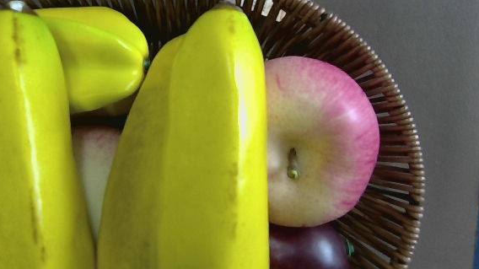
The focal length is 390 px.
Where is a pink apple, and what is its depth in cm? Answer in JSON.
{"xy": [324, 131], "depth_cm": 16.7}
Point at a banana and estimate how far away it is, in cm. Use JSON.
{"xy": [34, 247], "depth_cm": 14.9}
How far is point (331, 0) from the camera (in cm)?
24.4
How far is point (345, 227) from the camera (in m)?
0.235
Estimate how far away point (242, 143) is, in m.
0.140
